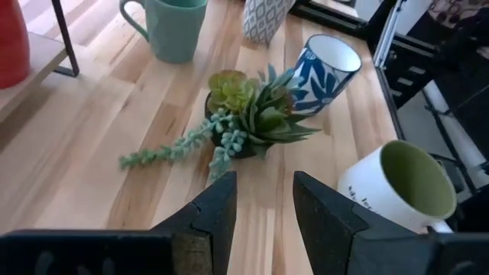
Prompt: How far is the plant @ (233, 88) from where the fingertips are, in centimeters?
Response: 19.7 cm

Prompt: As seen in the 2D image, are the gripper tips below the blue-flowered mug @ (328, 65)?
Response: yes

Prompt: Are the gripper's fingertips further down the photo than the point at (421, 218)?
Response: no

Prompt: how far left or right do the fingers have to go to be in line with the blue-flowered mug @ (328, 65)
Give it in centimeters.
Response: right by 9.6 cm

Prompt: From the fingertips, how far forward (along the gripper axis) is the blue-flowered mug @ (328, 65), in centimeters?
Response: 23.7 cm

